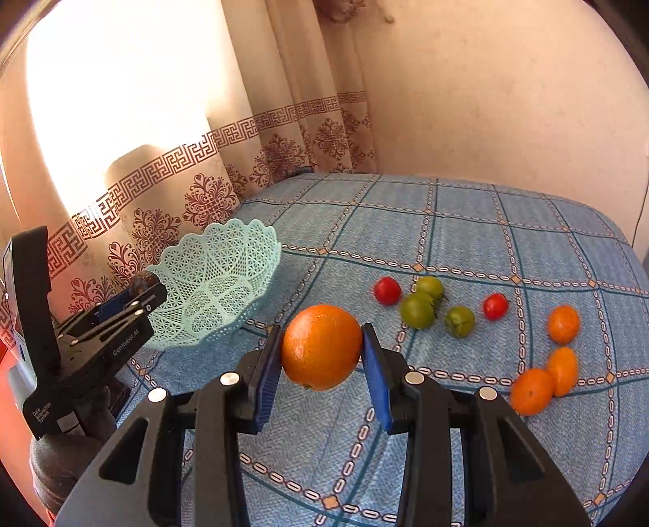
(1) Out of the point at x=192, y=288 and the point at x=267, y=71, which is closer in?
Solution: the point at x=192, y=288
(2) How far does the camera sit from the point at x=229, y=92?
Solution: 42.7 centimeters
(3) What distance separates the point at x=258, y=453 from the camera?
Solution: 16.3 centimeters
